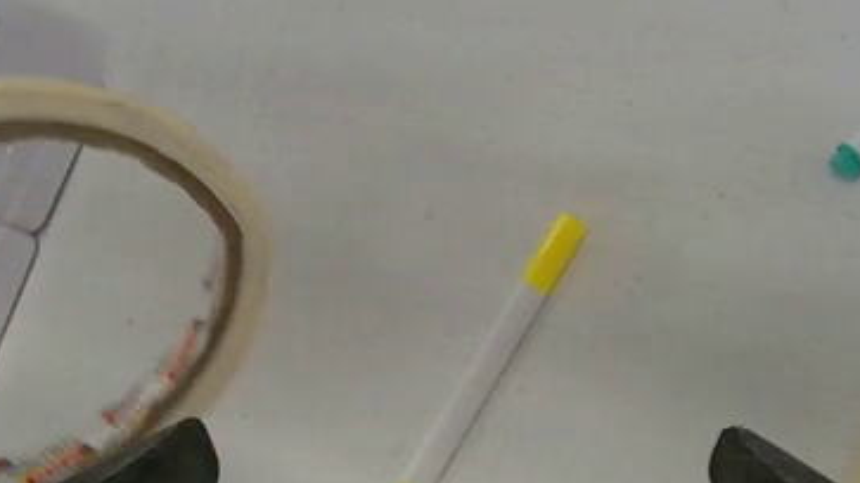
Give the distance from the end effector fingertips to the yellow cap at pixel (550, 261). In cm, please.
=> 20.2
